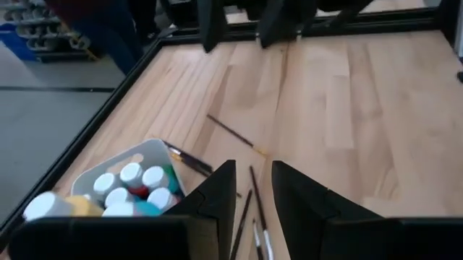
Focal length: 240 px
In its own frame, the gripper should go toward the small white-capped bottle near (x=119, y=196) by 14.2 cm left and 10.6 cm down.
